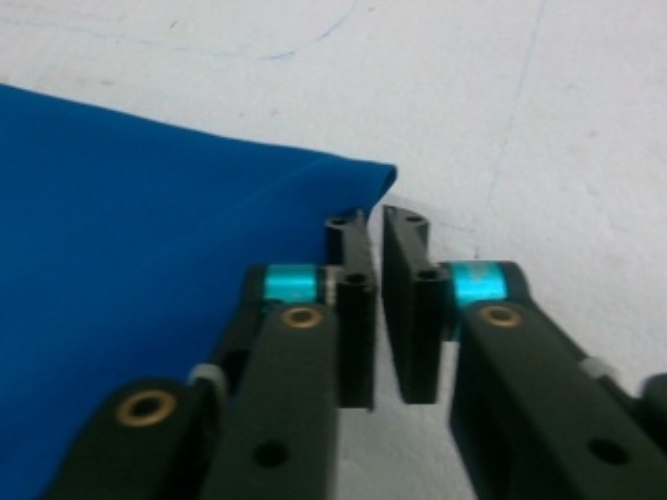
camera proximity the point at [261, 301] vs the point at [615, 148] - The point at [261, 301].
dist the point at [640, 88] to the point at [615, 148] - 0.03 metres.
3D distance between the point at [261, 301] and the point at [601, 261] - 0.10 metres.
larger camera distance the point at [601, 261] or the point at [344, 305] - The point at [601, 261].
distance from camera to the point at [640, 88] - 0.15 metres.
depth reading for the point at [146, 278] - 0.12 metres.
